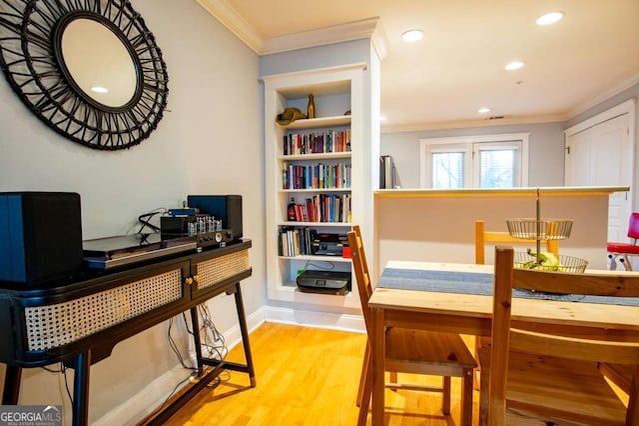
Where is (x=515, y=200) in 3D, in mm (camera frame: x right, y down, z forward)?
(1338, -85, 2205)

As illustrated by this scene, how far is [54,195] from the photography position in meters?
0.85

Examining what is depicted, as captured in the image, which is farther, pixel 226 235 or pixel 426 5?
pixel 426 5

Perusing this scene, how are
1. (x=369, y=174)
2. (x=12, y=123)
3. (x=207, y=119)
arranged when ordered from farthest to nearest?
(x=369, y=174) > (x=207, y=119) > (x=12, y=123)

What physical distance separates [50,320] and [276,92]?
7.25 ft

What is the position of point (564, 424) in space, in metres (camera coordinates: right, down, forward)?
(0.70, 0.60, 0.92)

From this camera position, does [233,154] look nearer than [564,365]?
No

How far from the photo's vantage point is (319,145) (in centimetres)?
262

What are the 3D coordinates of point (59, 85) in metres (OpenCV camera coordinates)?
(-0.97, -0.47, 1.21)

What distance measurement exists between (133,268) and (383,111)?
439 centimetres

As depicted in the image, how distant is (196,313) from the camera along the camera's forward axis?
70.4 inches

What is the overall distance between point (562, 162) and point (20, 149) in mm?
6400

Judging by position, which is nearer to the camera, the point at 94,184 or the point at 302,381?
the point at 94,184

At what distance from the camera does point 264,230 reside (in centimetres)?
269

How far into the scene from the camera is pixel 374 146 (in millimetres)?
2506

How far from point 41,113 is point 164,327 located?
3.64 ft

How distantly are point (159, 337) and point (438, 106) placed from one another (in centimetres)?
441

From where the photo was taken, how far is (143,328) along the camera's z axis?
3.59 feet

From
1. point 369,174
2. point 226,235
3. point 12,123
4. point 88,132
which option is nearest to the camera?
point 12,123

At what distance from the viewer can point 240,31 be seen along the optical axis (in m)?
2.31

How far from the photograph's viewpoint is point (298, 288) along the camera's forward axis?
2.64 meters

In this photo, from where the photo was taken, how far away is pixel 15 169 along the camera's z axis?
1.09 metres

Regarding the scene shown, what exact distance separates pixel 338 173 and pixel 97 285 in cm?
190
